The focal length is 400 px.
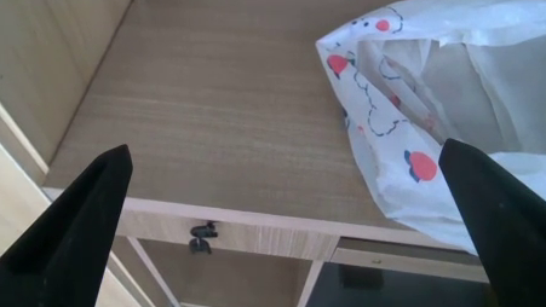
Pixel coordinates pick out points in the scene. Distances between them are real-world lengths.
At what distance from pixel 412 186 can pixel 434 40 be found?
0.893 feet

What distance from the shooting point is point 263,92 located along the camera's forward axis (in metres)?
0.488

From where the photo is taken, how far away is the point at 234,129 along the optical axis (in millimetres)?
451

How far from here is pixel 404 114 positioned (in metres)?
0.465

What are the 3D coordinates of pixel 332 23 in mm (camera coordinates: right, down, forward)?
(83, -183, 574)

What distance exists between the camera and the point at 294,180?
0.417m

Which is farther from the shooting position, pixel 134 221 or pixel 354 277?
pixel 354 277

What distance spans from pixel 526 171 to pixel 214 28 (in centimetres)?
40.8

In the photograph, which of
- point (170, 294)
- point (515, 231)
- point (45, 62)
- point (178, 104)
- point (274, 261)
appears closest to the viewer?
point (515, 231)

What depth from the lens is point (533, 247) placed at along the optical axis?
0.288 ft

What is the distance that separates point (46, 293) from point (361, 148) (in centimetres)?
36.5

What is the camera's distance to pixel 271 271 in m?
0.950

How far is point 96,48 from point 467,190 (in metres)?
0.484

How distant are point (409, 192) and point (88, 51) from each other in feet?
1.298

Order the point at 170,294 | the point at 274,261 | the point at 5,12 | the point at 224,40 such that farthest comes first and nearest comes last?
the point at 274,261, the point at 170,294, the point at 224,40, the point at 5,12

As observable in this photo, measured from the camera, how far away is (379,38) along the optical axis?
1.512 ft

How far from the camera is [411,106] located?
461 millimetres

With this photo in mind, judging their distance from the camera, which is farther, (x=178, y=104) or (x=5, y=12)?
(x=178, y=104)

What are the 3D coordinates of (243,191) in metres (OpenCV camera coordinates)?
(-0.030, 0.040, 0.404)

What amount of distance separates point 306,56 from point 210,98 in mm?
145

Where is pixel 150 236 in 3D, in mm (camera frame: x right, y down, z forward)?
(-163, 111, 510)

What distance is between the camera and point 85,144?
1.396 feet
